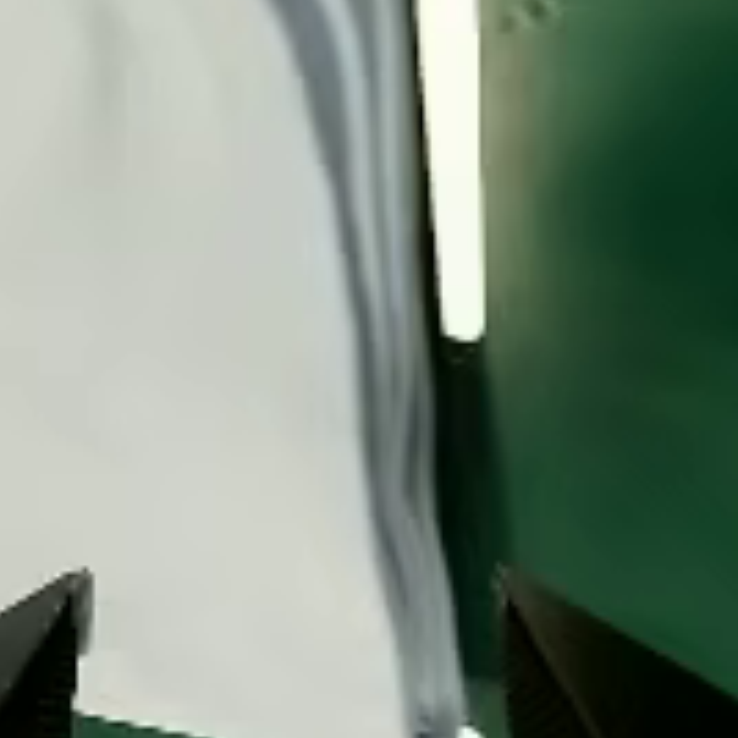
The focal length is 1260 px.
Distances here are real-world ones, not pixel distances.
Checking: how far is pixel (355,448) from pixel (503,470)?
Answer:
I get 0.027 metres.
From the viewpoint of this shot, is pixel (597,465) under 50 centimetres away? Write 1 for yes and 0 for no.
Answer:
1
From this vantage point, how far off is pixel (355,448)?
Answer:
0.224 metres or so.
